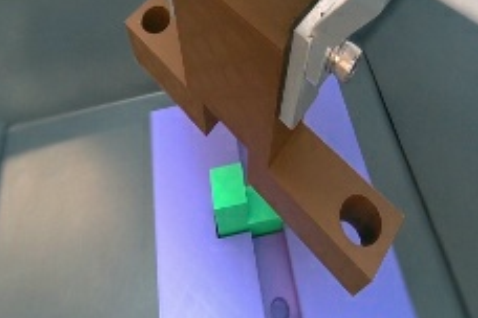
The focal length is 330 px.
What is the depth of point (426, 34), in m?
0.398
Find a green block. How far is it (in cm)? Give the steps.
Pixel: (231, 210)
Endpoints: (212, 202), (245, 197)
Span in pixels = √((245 − 212)² + (202 − 197)²) = 33 px
True span ≈ 3.0 cm
Depth = focal length × true span / span in pixels = 330 × 3.0 / 33 = 30.0 cm
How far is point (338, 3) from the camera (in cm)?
9.7
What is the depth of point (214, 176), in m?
0.302
